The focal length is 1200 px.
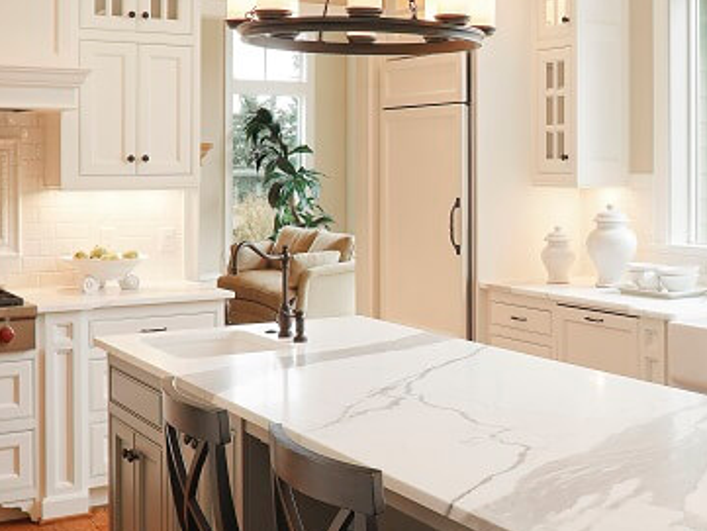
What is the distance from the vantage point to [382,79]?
6.96m

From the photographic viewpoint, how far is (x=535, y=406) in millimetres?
2853

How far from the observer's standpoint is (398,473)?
2.26m

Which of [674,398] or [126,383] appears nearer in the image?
[674,398]

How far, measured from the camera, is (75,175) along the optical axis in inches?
233

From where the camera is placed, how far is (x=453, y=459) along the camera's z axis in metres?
2.35

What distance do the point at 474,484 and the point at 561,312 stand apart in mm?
3499

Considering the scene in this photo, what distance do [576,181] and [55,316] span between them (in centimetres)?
255

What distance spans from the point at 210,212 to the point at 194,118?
145 inches

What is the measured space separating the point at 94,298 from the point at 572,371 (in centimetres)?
291

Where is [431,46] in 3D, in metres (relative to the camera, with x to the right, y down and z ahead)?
(0.23, -0.65, 3.58)

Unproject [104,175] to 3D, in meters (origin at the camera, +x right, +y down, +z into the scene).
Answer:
(-1.16, -0.43, 5.99)

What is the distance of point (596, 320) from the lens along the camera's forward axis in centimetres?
528

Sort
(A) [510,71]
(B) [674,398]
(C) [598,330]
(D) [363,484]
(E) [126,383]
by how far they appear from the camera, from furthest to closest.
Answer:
(A) [510,71]
(C) [598,330]
(E) [126,383]
(B) [674,398]
(D) [363,484]

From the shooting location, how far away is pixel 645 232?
6.05 meters

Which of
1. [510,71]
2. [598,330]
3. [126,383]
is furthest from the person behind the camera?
[510,71]

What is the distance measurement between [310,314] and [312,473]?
5.64 m

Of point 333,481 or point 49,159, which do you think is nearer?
point 333,481

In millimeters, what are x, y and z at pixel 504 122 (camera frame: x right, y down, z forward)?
(788, -749, 6248)

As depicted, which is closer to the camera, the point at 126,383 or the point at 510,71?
the point at 126,383

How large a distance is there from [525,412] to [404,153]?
4058 millimetres

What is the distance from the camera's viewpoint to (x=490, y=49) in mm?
6197

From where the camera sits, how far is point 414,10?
10.6 feet
